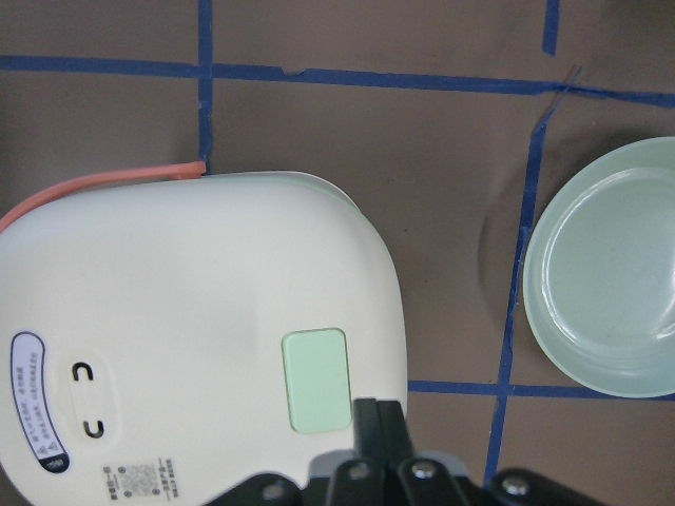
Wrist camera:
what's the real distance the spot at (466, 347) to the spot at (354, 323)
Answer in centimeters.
23.1 cm.

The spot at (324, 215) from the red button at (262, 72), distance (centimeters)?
No red button visible.

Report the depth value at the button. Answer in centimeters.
19.8 cm.

